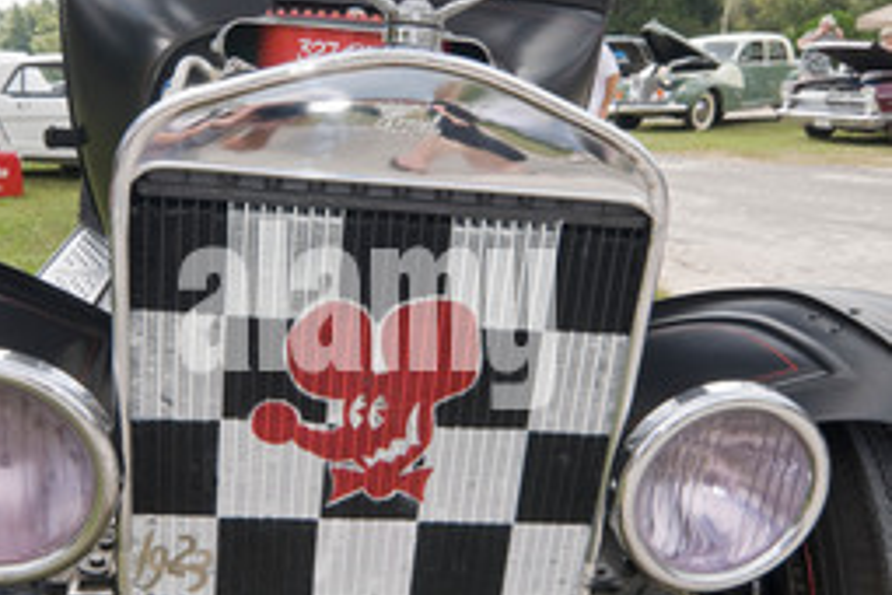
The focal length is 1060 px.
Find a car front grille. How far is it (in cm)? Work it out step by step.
Pixel: (365, 404)
Endpoints: (127, 446), (631, 341)
Size in pixels = √((631 - 127)² + (446 - 341)²) = 515 px
Actual size ≈ 56.3 cm
Depth = focal length × actual size / size in pixels = 1060 × 56.3 / 515 = 115.9 cm
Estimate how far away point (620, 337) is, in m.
1.169
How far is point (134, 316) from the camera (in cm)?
110.3
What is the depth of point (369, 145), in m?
1.080
